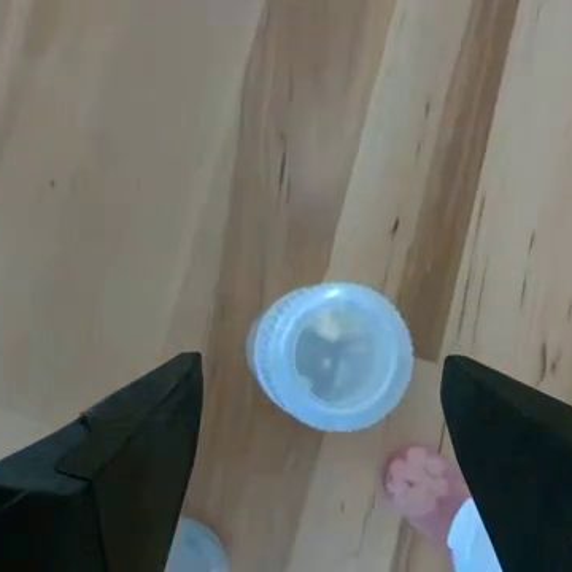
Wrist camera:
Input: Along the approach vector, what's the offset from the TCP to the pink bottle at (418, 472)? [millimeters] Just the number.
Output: 40
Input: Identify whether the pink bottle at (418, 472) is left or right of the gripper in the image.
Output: right
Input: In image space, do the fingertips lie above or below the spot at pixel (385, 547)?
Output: above
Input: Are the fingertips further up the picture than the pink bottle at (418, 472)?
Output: yes
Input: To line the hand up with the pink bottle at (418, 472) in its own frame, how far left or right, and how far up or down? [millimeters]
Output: 33 to the right and 58 down
